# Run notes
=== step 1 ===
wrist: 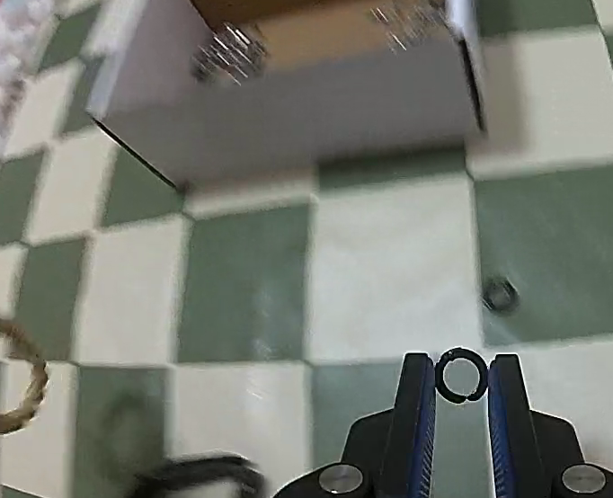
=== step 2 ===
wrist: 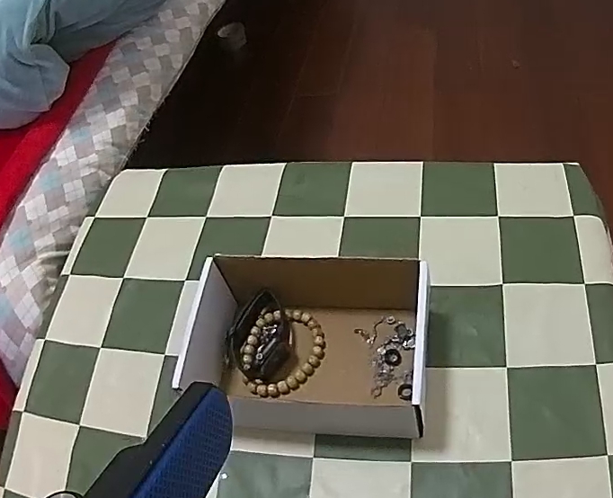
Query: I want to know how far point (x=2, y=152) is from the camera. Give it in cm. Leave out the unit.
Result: 67.3
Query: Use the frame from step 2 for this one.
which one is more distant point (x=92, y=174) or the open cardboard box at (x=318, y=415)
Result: point (x=92, y=174)
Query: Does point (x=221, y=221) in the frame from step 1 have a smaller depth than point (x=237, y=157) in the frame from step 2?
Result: Yes
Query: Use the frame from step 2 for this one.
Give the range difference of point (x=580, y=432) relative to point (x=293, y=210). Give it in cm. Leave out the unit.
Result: -19.8
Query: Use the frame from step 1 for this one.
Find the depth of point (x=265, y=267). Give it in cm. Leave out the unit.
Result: 26.8
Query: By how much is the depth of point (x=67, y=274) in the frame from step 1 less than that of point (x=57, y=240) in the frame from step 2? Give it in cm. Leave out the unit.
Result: 31.6
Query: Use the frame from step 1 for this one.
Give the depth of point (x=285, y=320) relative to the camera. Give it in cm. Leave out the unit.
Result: 25.3
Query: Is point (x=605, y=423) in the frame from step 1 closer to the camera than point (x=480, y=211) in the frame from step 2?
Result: Yes
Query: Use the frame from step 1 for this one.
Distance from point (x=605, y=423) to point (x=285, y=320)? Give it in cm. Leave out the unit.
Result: 14.4
